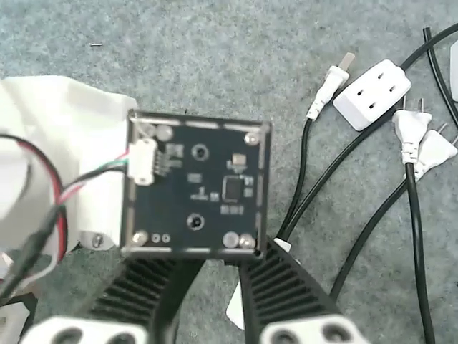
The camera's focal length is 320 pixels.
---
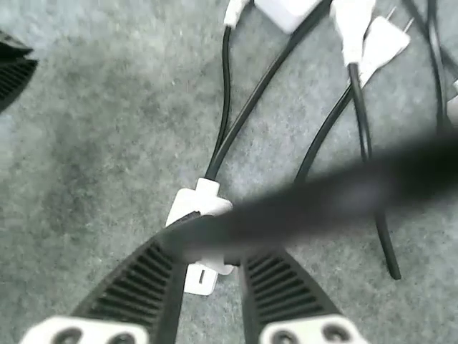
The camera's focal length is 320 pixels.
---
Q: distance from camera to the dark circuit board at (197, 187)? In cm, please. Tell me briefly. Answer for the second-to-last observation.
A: The dark circuit board at (197, 187) lies at roughly 8.8 cm from the camera.
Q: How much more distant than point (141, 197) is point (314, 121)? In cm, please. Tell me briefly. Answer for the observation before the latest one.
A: The difference in camera distance, point (314, 121) minus point (141, 197), is 15.5 cm.
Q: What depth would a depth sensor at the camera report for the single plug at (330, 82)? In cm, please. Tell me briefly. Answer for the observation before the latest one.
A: The estimated depth of the single plug at (330, 82) from the camera is 23.0 cm.
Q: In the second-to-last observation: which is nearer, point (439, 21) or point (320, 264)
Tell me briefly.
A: Out of point (439, 21) and point (320, 264), closest to the camera is point (320, 264).
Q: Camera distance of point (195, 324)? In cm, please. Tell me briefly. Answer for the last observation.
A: Seen from the camera, point (195, 324) lies at a depth of 18.5 cm.
